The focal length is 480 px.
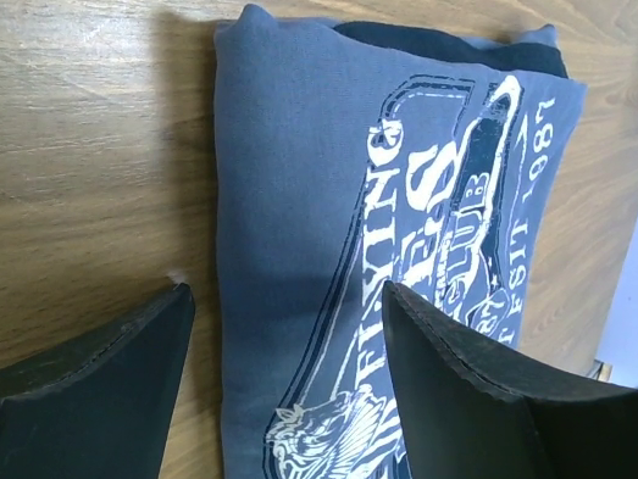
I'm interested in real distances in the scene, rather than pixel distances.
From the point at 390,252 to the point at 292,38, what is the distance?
0.081 meters

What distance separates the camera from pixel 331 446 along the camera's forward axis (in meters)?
0.177

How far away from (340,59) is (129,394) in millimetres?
97

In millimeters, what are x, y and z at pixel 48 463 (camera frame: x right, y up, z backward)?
(-39, -32, -66)

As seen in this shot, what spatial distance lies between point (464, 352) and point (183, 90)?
10.1 cm

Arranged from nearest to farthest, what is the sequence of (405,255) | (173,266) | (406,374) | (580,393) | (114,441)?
(580,393) → (114,441) → (406,374) → (173,266) → (405,255)

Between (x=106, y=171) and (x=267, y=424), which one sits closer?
(x=106, y=171)

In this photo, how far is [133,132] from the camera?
12.6 cm

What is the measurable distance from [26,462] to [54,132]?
0.079 m

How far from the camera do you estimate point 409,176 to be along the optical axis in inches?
6.42

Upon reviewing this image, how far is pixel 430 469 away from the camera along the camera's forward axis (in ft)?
0.317

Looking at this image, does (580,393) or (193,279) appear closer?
(580,393)

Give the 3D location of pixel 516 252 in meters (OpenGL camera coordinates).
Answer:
(0.104, -0.007, -0.253)

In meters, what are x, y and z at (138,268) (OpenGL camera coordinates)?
(-0.053, -0.009, -0.138)

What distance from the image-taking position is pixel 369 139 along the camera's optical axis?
142mm

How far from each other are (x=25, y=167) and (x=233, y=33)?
0.193ft

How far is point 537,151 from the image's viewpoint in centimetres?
23.4

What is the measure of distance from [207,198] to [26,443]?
0.316ft

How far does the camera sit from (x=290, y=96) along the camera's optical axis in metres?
0.122

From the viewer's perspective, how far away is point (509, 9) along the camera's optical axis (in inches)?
9.81

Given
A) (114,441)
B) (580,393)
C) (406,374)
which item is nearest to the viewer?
(580,393)

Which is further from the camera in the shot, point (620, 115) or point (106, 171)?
point (620, 115)

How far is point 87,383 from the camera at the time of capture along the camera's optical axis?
0.078m
